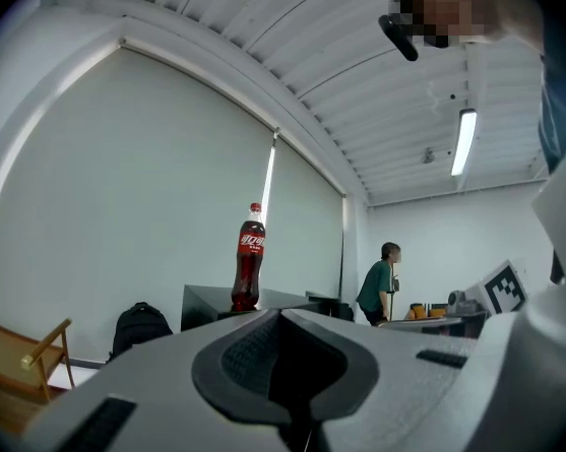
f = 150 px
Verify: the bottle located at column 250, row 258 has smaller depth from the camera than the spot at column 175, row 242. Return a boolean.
true

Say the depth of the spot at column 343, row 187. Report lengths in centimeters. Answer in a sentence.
Looking through the camera, the spot at column 343, row 187 is about 265.6 cm away.

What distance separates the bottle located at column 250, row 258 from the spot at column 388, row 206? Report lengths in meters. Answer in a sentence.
The direct distance between the bottle located at column 250, row 258 and the spot at column 388, row 206 works out to 3.873 m.

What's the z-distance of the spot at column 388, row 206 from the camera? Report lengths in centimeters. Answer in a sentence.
From the lens, the spot at column 388, row 206 is about 319.1 cm away.

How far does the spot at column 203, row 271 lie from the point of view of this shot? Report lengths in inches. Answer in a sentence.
The z-distance from the camera to the spot at column 203, row 271 is 34.0 in.

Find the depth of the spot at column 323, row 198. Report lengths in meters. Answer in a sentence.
The distance from the camera to the spot at column 323, row 198 is 2.212 m.

